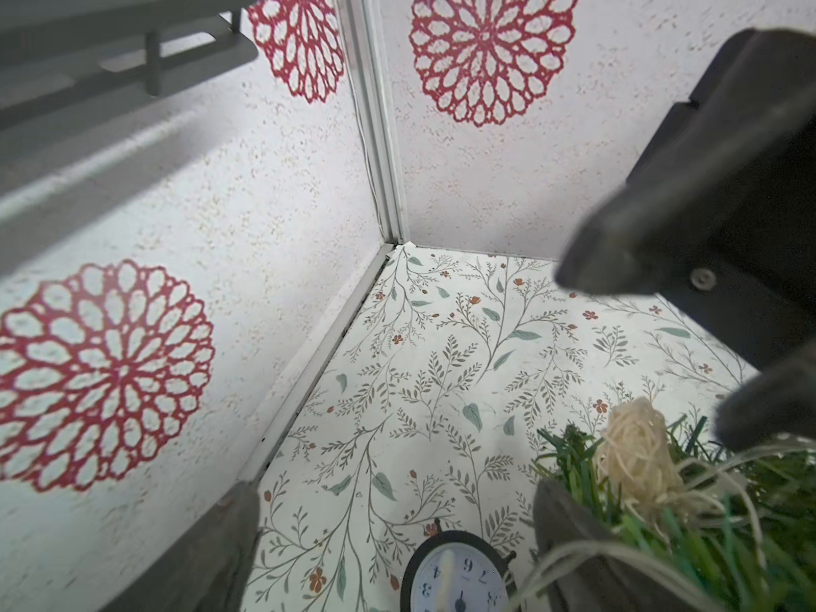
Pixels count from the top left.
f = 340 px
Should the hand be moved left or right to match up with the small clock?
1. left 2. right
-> 2
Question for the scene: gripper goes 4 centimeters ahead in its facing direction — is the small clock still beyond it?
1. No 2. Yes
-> 2
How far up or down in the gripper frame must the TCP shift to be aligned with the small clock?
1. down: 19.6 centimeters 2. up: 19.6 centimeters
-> 1
